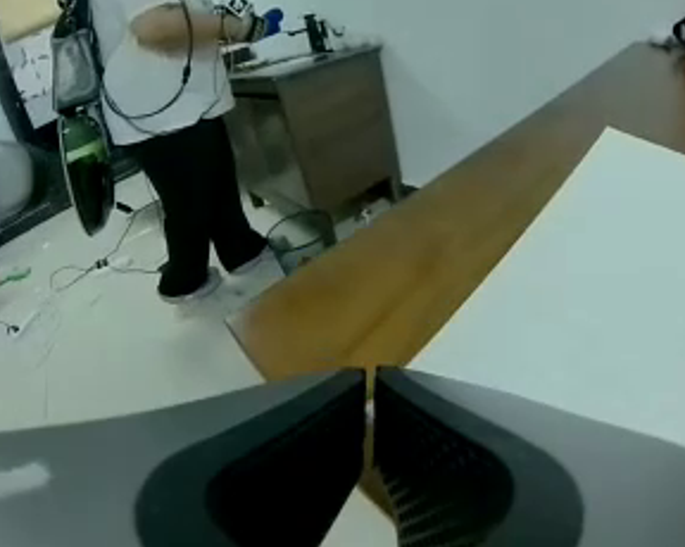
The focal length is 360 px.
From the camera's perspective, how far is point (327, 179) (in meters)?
1.304

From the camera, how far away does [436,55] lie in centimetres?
101.2

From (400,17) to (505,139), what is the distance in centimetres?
101.7

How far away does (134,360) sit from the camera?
1348mm

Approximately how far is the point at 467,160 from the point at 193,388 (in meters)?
1.202

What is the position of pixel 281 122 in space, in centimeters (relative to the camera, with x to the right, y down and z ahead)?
(-21.4, -50.6, 114.4)

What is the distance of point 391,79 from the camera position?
1224mm

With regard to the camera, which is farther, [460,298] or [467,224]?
[467,224]

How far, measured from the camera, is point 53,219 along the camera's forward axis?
2.714 meters

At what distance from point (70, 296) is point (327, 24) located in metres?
1.913

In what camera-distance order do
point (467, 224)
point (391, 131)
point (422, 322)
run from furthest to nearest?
point (391, 131)
point (467, 224)
point (422, 322)

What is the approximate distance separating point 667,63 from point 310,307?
0.713m

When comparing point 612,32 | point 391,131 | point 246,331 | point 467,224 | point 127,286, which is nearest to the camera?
point 246,331

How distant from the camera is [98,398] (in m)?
1.250

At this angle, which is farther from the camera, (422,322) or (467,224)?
(467,224)

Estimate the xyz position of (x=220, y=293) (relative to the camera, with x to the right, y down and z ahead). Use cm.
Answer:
(-50.9, 9.2, 149.3)

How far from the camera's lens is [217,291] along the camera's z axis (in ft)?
4.950

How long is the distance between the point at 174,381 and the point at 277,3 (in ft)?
5.743

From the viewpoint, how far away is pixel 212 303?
57.69 inches

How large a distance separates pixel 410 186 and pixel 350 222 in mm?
306

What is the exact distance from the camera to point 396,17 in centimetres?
102.8

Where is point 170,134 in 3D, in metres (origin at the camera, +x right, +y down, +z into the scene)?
(-0.544, -0.412, 1.012)

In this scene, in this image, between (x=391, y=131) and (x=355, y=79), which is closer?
(x=355, y=79)
